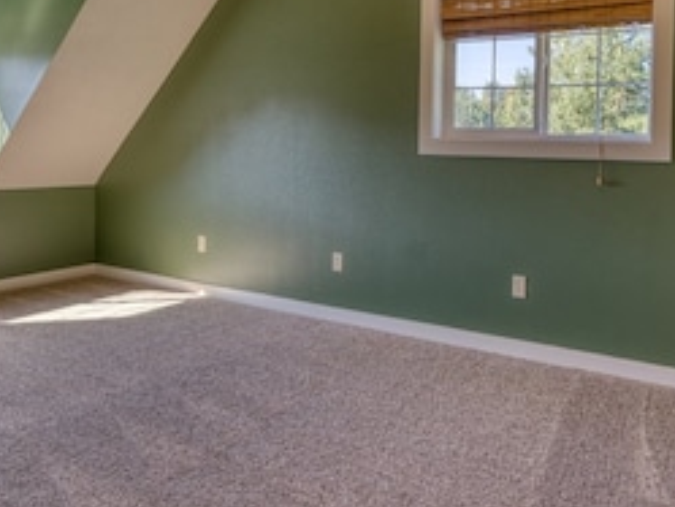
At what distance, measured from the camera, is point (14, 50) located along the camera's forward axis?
416 cm

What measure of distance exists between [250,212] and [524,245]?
73.2 inches

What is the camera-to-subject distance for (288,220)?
414cm

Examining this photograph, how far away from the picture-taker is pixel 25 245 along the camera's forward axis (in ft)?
16.2

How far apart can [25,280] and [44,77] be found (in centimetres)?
163

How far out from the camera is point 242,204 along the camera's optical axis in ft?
14.3

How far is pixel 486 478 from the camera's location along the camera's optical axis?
2275 millimetres

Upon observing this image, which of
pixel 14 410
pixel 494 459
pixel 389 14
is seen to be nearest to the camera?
pixel 494 459

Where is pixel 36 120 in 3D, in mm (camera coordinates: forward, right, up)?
(4301, -1913, 903)

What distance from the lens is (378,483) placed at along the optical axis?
2269mm

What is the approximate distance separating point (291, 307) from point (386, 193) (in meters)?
1.02

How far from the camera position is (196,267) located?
15.4 feet

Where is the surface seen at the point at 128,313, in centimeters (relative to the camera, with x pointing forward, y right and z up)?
(427, -125, -31)

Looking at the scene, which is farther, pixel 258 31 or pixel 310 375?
pixel 258 31

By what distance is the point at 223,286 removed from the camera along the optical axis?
457 cm

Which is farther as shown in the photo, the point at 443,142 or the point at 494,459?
the point at 443,142

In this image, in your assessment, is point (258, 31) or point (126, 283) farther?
point (126, 283)

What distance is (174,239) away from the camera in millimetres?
4796

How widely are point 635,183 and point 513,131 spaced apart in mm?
684

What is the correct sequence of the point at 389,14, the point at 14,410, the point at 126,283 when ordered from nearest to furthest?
the point at 14,410 → the point at 389,14 → the point at 126,283

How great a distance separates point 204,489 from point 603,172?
212cm

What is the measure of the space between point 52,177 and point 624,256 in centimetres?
397

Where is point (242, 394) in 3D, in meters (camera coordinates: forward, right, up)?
(3.01, -0.39, -0.57)
